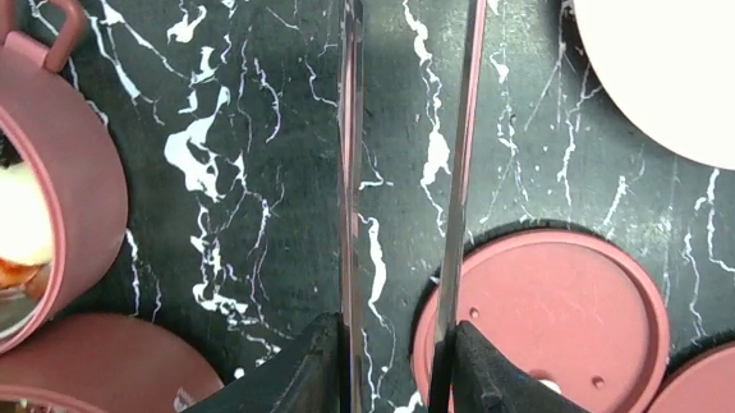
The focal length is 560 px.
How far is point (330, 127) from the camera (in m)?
0.281
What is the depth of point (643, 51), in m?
0.259
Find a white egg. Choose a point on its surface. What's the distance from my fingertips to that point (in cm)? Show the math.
Where the fingertips would meet: at (394, 328), depth ≈ 14.9 cm
White egg: at (8, 206), depth ≈ 23.6 cm
Forward = object depth - fingertip depth = 23.6 - 14.9 = 8.7 cm
Right of the fingertips ≈ -16.8 cm
Down from the fingertips ≈ -4.2 cm
Distance = sqrt(forward^2 + right^2 + down^2) = sqrt(8.7^2 + (-16.8)^2 + (-4.2)^2) = 19.4 cm
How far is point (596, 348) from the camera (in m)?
0.322
